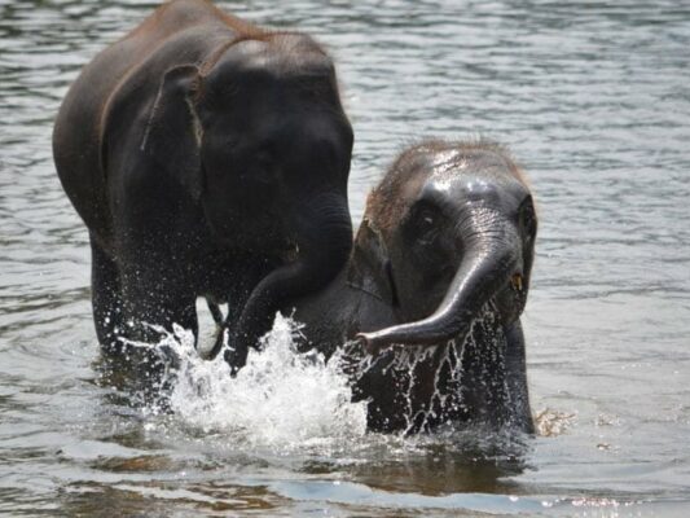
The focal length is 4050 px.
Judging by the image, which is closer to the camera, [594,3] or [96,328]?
[96,328]

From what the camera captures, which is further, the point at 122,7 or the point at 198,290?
the point at 122,7

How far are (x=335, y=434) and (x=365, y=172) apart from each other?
11.6m

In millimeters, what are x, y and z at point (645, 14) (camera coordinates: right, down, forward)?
(3106, -2523, 41874)

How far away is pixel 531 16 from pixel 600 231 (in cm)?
1862

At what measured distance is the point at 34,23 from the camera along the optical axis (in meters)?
41.4

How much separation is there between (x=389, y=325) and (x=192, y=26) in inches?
155

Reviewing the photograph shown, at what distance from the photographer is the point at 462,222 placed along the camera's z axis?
42.7 ft

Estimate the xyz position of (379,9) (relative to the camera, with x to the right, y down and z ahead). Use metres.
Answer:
(0.38, -2.71, 44.00)

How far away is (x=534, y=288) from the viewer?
2089 cm

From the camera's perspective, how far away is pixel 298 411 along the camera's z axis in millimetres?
15352

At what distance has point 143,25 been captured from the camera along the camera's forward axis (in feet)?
63.9

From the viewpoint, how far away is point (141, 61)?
707 inches

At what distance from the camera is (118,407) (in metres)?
16.8

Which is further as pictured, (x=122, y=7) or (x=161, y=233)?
(x=122, y=7)

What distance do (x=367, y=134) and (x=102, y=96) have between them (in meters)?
11.0

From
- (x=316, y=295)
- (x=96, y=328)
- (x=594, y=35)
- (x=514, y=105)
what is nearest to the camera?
(x=316, y=295)

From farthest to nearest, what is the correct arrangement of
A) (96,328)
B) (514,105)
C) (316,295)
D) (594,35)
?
(594,35) > (514,105) > (96,328) > (316,295)

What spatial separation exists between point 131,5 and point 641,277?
23643 mm

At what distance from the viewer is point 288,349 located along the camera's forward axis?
1537 cm

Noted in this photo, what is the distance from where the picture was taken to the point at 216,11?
1838cm

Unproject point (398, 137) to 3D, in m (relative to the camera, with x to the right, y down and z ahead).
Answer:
(0.38, -0.86, 28.80)

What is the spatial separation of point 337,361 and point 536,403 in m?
1.87
